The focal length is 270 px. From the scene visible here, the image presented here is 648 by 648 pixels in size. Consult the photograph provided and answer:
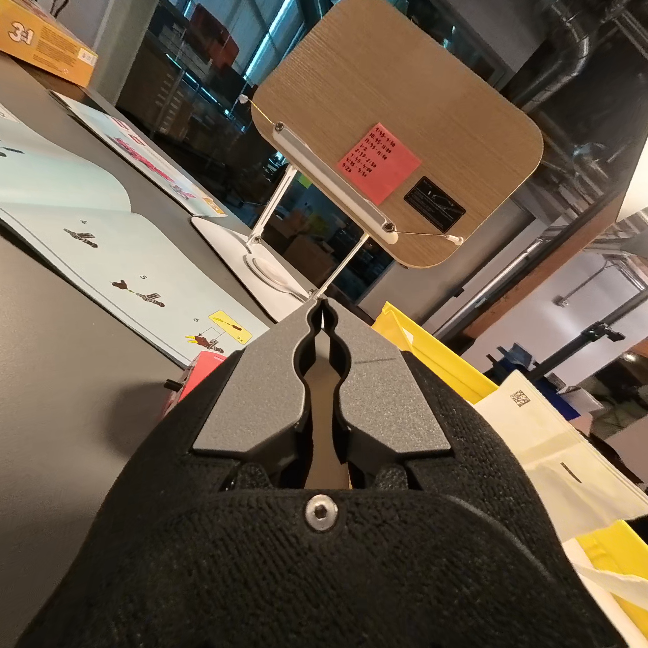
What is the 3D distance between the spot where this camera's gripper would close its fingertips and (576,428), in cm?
263.8

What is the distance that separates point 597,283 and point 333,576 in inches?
228.61

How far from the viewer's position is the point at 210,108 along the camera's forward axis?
347.5 centimetres

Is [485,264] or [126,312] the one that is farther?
[485,264]

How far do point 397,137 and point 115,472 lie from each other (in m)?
0.42

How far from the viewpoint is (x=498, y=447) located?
0.07m

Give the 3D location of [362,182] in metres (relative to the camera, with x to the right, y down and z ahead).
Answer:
(0.050, -0.182, 0.351)

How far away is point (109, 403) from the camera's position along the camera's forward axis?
13.6cm

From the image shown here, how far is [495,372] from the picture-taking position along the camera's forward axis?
258.2cm

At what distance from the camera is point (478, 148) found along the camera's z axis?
1.114 feet

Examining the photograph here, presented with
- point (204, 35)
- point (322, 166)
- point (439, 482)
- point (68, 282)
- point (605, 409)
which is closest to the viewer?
point (439, 482)

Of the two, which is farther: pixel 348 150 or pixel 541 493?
pixel 348 150

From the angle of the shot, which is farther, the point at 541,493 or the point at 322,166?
the point at 322,166

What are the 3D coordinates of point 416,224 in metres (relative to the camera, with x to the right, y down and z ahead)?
(0.117, -0.125, 0.343)

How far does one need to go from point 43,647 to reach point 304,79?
0.49 metres

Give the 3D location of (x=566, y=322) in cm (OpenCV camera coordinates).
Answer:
(382.0, -1.9, 428.9)

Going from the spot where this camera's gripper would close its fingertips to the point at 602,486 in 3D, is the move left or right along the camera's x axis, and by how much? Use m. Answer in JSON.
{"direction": "right", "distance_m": 0.194}

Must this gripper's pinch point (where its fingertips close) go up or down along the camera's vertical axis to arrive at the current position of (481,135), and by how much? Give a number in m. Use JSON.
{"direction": "up", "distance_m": 0.221}

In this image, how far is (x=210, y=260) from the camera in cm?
32.6

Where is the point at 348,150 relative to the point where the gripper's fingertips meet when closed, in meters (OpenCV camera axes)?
(0.032, -0.213, 0.201)

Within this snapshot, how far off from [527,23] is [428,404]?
3245 mm

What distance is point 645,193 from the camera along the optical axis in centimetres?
49.8

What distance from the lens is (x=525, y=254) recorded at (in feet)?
12.97

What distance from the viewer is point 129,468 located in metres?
0.06

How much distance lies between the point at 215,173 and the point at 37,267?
14.588 ft

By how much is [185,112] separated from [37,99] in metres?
3.89

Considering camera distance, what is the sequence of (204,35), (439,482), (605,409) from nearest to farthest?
(439,482) → (204,35) → (605,409)
